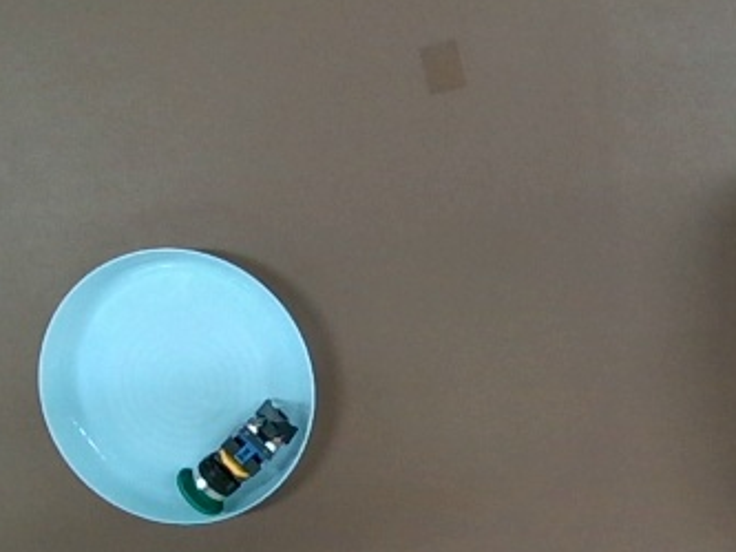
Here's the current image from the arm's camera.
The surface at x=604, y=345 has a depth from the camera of 542 mm.
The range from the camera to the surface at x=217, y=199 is 574 mm.
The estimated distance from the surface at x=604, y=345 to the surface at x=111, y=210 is 334 mm.
